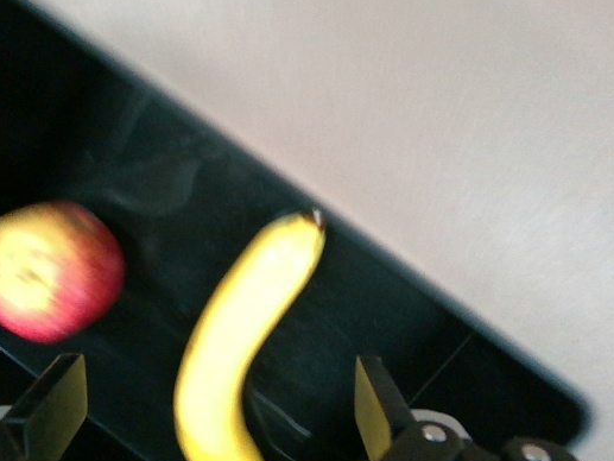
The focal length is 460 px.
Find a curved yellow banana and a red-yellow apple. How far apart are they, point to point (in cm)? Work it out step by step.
Curved yellow banana: at (242, 333), depth ~ 25.3 cm
Red-yellow apple: at (48, 271), depth ~ 23.9 cm
Gap in the image plane ~ 10.7 cm
Depth gap = 25.3 - 23.9 = 1.4 cm
Straight-line distance = sqrt(gap in the image plane**2 + depth gap**2) = sqrt(10.7**2 + 1.4**2) = 10.8 cm
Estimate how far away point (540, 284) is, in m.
0.263
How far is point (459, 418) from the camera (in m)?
0.281
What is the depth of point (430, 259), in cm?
27.2
